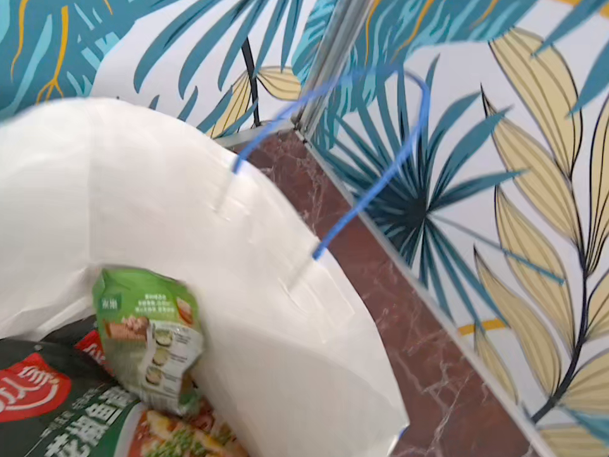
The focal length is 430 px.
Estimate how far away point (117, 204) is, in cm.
34.0
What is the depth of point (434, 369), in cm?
57.0
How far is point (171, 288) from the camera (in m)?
0.390
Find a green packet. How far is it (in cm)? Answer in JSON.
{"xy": [147, 307], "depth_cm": 38.5}
